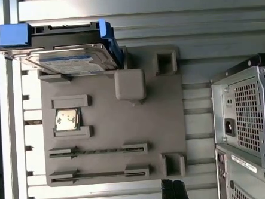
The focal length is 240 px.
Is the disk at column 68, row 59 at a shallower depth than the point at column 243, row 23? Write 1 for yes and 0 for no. 1
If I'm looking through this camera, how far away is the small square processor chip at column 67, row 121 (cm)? 36.4 cm.
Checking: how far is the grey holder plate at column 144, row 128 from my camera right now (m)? 0.365 m.
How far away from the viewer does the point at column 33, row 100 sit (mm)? 388 mm.
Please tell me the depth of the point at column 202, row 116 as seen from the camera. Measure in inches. 14.4 in.
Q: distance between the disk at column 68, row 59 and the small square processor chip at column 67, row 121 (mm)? 126 mm.
